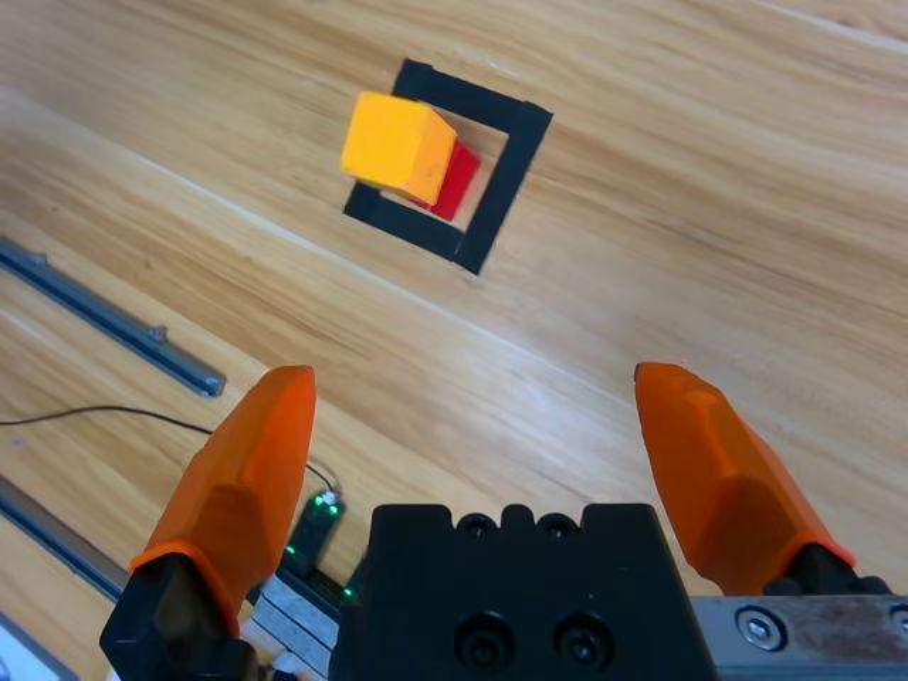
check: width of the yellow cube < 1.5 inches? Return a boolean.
False

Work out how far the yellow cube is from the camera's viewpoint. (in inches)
10.4 inches.

